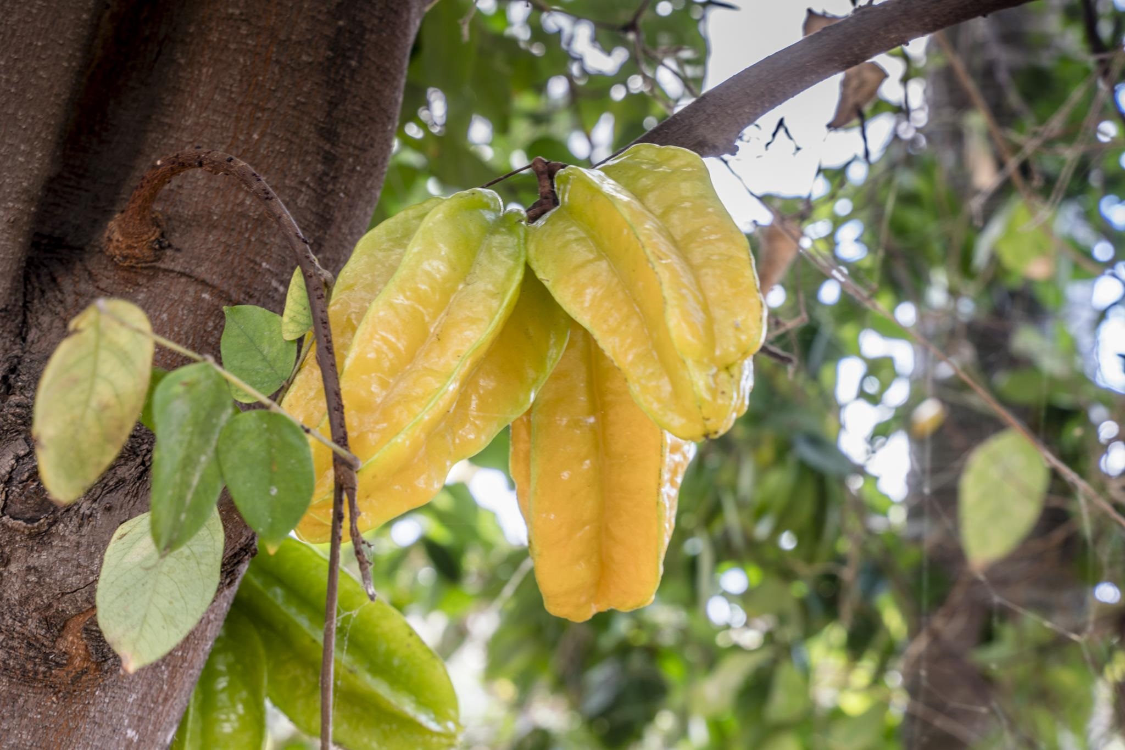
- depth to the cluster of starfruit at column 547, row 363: 43.0 centimeters.
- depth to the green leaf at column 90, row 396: 32.0 centimeters.
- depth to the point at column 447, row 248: 41.8 centimeters.
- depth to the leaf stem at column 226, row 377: 34.9 centimeters.
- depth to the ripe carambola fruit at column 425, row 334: 40.4 centimeters.
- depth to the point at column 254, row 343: 39.5 centimeters.
